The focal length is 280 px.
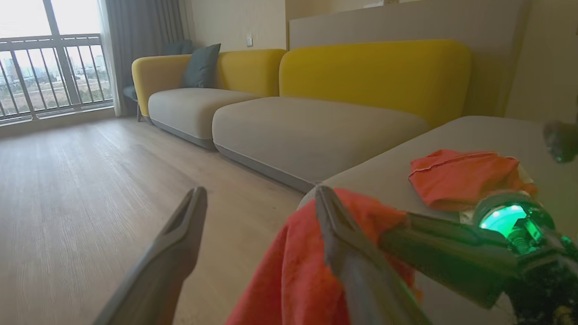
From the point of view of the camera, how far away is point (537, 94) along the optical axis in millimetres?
1445

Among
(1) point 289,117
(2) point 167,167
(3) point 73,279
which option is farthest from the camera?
(2) point 167,167

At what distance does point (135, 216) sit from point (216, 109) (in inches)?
35.49

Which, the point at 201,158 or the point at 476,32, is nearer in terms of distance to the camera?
the point at 476,32

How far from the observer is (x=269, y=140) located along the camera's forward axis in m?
1.364

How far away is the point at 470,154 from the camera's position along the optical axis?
558mm

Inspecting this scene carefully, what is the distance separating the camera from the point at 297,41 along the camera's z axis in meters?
2.220

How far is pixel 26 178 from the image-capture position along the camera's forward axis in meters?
1.622

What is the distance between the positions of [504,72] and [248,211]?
136.3 centimetres

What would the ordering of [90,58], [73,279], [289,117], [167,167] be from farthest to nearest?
[90,58] → [167,167] → [289,117] → [73,279]

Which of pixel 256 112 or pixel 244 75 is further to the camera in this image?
pixel 244 75

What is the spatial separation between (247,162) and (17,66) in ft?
9.884

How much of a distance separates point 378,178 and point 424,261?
21.35 inches

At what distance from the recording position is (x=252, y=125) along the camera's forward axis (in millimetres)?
1447

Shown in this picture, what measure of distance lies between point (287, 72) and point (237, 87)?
0.586 meters

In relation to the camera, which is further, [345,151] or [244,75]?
[244,75]

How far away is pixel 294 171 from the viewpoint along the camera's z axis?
1.285 meters

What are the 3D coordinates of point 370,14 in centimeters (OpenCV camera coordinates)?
(50.0, -91.8, 173.2)

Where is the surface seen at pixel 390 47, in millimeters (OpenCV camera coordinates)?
(511, -584, 1426)

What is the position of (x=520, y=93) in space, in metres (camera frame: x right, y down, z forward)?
(1.215, -0.366, 1.494)

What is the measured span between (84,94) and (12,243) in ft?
8.997

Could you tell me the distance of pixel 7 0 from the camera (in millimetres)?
2441

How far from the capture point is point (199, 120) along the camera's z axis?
184.7cm
